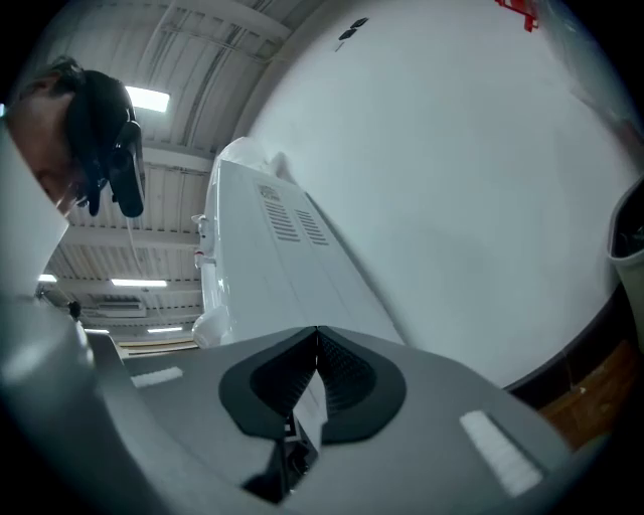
### What's the depth of pixel (443, 287) in this frame?
A: 0.140 m
B: 0.376 m
C: 0.615 m
D: 0.229 m
D

### How far apart, point to point, are pixel (443, 287) and pixel (405, 320)?
A: 0.099 m
B: 0.053 m
A

### Distance, pixel (425, 342) to pixel (416, 311)?
A: 0.044 m
B: 0.020 m
C: 0.029 m
D: 0.066 m
D

### So how far away from us is pixel (417, 141) in this picture?
A: 0.124 m
B: 0.254 m
C: 0.061 m
D: 0.030 m
B

